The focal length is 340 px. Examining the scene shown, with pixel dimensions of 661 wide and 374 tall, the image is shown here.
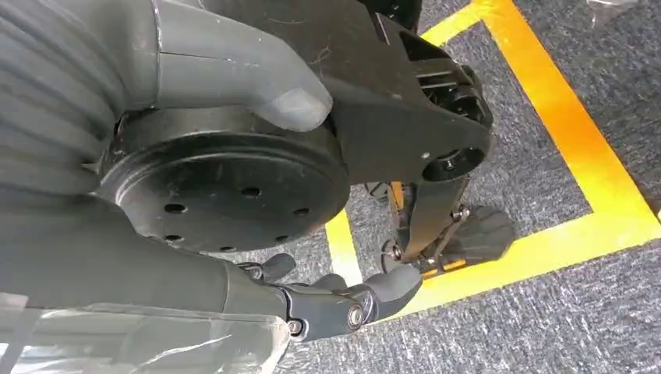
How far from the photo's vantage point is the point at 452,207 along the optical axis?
1.261 feet

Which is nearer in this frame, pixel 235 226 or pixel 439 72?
pixel 235 226

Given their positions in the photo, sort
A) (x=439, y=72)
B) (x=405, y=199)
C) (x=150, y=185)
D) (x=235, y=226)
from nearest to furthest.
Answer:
(x=150, y=185) → (x=235, y=226) → (x=439, y=72) → (x=405, y=199)

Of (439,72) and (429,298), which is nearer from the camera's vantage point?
(439,72)

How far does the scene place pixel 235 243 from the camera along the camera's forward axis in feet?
0.63

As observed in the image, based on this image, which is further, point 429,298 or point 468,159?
point 429,298

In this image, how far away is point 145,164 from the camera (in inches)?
5.00

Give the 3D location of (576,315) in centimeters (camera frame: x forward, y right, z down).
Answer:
(50.8, 37.4, 19.1)

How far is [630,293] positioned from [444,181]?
41.2 centimetres

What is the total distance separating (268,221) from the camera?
174 mm

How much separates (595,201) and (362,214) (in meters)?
0.43

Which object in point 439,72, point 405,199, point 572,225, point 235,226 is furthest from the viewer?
point 572,225

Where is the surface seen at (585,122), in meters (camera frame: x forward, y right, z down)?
(0.583, 0.444, -0.117)

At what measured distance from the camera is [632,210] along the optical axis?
1.674 feet

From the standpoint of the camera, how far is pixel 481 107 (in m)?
0.24

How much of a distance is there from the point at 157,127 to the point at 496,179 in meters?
0.64

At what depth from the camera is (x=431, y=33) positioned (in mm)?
837

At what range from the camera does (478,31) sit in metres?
0.76

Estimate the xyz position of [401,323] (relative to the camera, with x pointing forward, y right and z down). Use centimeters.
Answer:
(65.3, 13.8, 26.1)

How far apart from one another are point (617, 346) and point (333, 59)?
1.908 ft

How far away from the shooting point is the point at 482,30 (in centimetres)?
75.9

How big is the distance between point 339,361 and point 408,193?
0.50 meters

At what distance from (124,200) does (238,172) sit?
0.166ft
